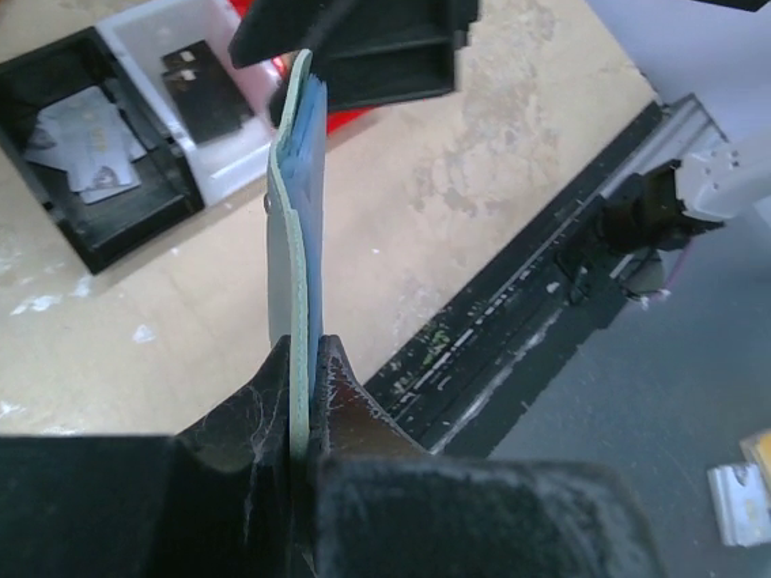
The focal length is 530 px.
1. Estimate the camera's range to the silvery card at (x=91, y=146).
50.6 centimetres
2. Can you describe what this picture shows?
Dark gripper fingers hold a thin, upright item with pale green and blue sides above a worn tan tabletop, with small open bins at the upper left and part of a white robot arm at the right.
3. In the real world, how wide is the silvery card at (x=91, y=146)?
4.8 centimetres
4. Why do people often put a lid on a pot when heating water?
A lid keeps the heat in, so the water boils sooner.
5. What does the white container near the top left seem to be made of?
It seems to be made of plastic.
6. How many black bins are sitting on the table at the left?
There is one black bin at the left.
